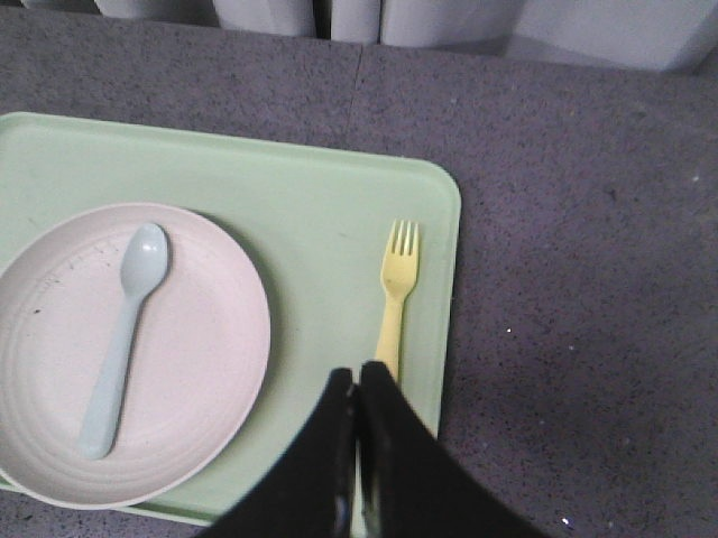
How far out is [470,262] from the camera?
0.399 meters

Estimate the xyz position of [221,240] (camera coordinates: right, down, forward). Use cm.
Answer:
(-9.2, -1.1, 38.0)

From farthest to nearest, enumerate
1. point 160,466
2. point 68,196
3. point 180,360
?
1. point 68,196
2. point 180,360
3. point 160,466

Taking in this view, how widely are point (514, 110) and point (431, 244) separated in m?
0.137

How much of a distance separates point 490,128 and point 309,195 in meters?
0.154

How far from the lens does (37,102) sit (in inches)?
17.94

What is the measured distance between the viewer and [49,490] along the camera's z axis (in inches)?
12.95

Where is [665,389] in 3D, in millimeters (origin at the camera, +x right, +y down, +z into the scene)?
(203, 87, 364)

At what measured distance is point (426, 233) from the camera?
40.4 cm

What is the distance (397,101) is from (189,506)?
329mm

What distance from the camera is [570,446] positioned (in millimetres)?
354

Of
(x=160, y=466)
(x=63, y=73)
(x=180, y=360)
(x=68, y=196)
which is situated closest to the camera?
(x=160, y=466)

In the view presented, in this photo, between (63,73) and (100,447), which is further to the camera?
(63,73)

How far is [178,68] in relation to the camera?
465 mm

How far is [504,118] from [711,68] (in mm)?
182

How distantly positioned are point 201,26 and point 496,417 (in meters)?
0.397

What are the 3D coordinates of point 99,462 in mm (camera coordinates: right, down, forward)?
(-160, 129, 348)

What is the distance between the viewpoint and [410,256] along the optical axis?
15.53 inches

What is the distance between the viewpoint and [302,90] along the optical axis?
45.5cm

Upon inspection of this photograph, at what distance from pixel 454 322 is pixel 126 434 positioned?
0.228 meters

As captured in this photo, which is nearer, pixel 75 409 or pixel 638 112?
pixel 75 409

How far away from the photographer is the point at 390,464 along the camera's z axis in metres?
0.076

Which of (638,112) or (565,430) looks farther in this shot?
(638,112)
